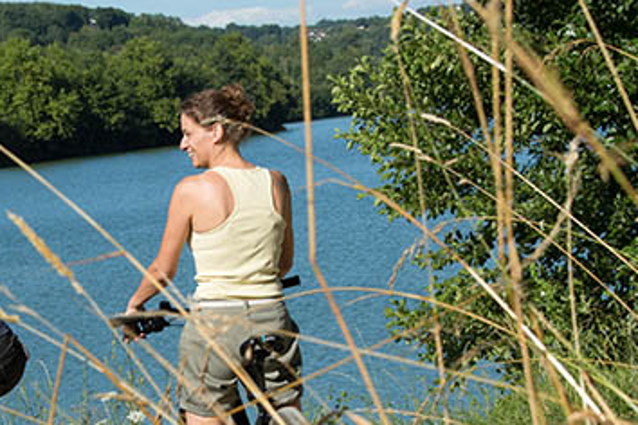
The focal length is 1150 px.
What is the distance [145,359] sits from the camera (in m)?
8.15

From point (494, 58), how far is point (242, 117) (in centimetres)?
283

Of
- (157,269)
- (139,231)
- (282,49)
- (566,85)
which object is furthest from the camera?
(139,231)

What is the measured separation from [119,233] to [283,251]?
27834mm

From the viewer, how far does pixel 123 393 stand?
1.60 metres

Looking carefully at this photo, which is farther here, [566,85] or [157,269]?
[566,85]

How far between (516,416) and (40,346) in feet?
37.5

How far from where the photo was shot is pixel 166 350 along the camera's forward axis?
8263 millimetres

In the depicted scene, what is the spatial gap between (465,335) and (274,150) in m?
50.7

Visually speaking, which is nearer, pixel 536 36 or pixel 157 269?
pixel 157 269

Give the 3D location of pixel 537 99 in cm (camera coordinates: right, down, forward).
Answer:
(155, -80, 843)

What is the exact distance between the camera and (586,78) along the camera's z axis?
862cm

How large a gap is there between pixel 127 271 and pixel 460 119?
591 inches

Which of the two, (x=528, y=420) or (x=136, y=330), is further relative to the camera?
(x=528, y=420)

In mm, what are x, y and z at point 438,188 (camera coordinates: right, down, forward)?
(935, -185, 9207)

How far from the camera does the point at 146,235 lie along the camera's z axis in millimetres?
31022

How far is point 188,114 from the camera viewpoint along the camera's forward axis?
4326 mm

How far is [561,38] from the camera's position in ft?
29.3

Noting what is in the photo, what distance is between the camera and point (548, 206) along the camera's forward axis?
843 centimetres

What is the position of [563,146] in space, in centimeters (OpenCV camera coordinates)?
(178, -48, 869)

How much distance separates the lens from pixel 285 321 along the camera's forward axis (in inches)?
169

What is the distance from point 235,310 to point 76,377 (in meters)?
5.08

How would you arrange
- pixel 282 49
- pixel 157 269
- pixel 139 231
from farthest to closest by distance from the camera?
pixel 139 231 → pixel 157 269 → pixel 282 49
